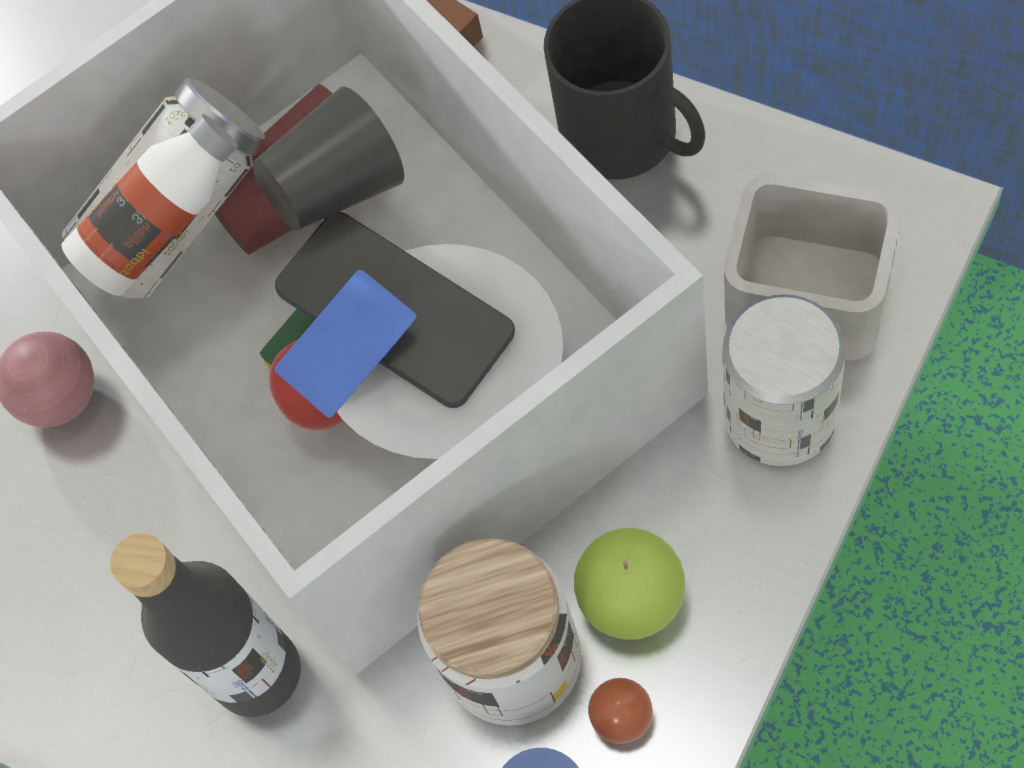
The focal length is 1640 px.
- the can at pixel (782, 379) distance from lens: 99 centimeters
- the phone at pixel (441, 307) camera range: 107 centimeters
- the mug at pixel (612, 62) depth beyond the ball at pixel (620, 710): 21 centimeters
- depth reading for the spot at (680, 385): 106 centimeters
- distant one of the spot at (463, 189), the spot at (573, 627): the spot at (463, 189)
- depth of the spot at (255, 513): 111 centimeters
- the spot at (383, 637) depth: 104 centimeters
